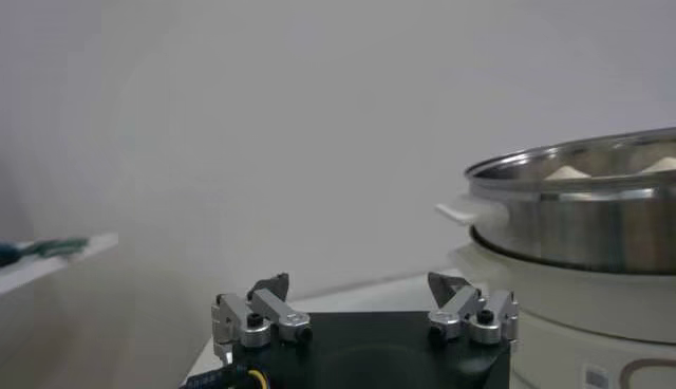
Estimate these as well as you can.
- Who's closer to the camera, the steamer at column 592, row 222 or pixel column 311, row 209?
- Of pixel column 311, row 209 and the steamer at column 592, row 222, the one nearer the lens is the steamer at column 592, row 222.
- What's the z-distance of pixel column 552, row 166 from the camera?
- Pixel column 552, row 166 is at a depth of 45.9 centimeters.
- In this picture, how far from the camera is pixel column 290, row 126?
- The estimated depth of pixel column 290, row 126 from the camera is 64.7 centimeters.
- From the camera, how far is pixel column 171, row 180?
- The z-distance from the camera to pixel column 171, row 180 is 65.5 centimeters.
